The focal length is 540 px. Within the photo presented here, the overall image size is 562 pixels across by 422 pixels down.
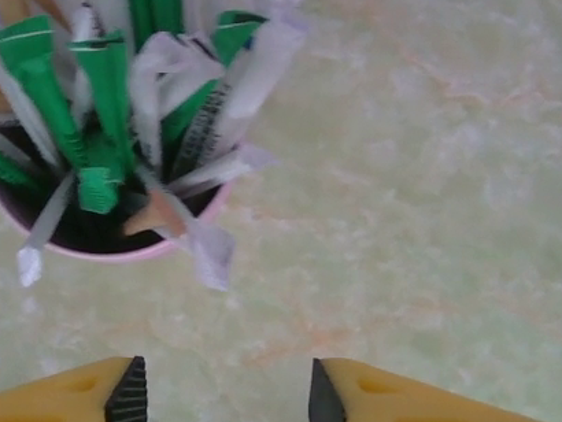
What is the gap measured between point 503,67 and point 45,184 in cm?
33.4

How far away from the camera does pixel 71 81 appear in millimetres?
171

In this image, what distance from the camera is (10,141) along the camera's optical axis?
8.32 inches

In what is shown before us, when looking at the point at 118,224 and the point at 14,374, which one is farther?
the point at 14,374

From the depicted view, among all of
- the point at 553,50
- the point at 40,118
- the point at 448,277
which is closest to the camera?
the point at 40,118

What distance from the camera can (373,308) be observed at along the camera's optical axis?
0.38 metres

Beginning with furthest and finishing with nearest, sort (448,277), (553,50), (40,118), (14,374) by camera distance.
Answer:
1. (553,50)
2. (448,277)
3. (14,374)
4. (40,118)

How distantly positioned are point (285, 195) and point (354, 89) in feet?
0.30

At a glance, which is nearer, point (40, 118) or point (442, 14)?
point (40, 118)

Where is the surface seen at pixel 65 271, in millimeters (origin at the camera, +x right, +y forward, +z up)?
(-143, 345, -40)

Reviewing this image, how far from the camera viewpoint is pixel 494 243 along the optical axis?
0.40 m

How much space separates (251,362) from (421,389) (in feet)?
0.96

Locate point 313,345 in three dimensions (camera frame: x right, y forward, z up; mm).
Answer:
(20, 368, -89)

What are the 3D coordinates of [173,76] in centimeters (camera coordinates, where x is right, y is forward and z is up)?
(-3.2, 15.6, 4.0)

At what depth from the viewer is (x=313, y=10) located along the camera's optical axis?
0.39 meters

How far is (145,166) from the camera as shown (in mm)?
217

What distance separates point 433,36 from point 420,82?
0.04 metres

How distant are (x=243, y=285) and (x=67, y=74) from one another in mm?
221

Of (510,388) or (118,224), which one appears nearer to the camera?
(118,224)

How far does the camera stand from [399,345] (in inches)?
14.89

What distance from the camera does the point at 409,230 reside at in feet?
1.27

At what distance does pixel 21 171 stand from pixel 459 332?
0.995 ft

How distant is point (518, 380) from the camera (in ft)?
1.28
